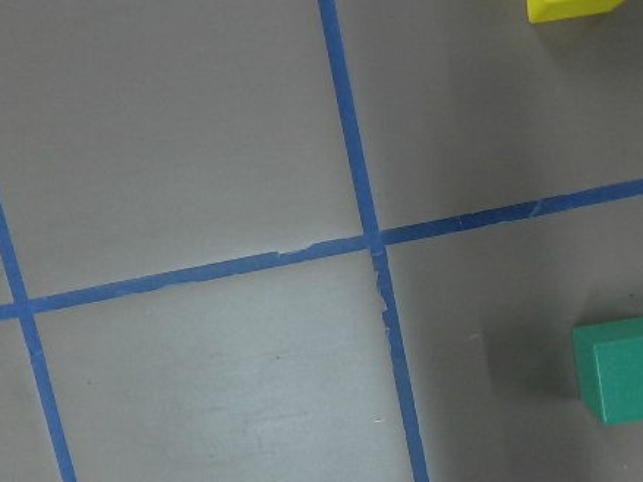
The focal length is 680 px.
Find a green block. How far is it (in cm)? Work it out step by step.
Location: (629, 359)
Opposite edges: (622, 320), (638, 419)
Size in the image = √((638 − 622)² + (419 − 320)²) = 100 px
Real size ≈ 6.2 cm
Depth = focal length × real size / size in the image = 680 × 6.2 / 100 = 42.2 cm
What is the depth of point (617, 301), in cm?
43.1
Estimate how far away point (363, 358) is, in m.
0.45
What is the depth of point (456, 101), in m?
0.42
